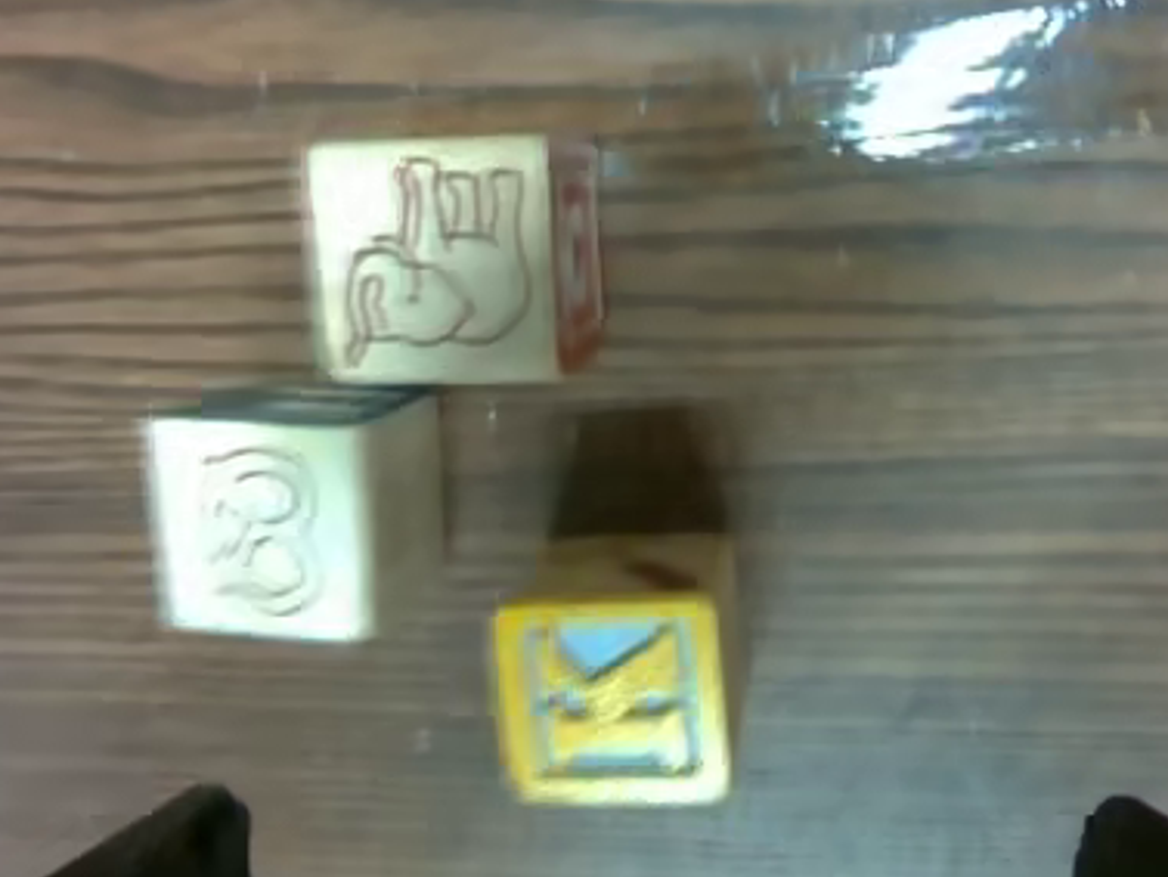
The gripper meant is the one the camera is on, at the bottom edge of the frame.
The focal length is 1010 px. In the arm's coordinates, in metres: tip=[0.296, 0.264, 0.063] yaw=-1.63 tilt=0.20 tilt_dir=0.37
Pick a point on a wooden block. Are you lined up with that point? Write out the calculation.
Wooden block: pixel (435, 258)
Spot straight below the gripper: (714, 671)
Offset right in the picture ≈ -0.034 m
Offset up in the picture ≈ 0.053 m
Picture right, in the arm's axes = (cos(yaw), sin(yaw)) = (cos(-1.63), sin(-1.63)) = (-0.059, -0.998)
Picture up, in the arm's axes = (-sin(yaw), cos(yaw)) = (0.998, -0.059)
Move = offset right × picture right + offset up × picture up = -0.034 × (-0.059, -0.998) + 0.053 × (0.998, -0.059) = (0.055, 0.031) m
New position = tip + move = (0.296, 0.264) + (0.055, 0.031) = (0.351, 0.295) m
Length of the move = √(0.055² + 0.031²) = 0.063 m
Lined up (within 0.02 m)? 0.063 ≥ 0.02, so no
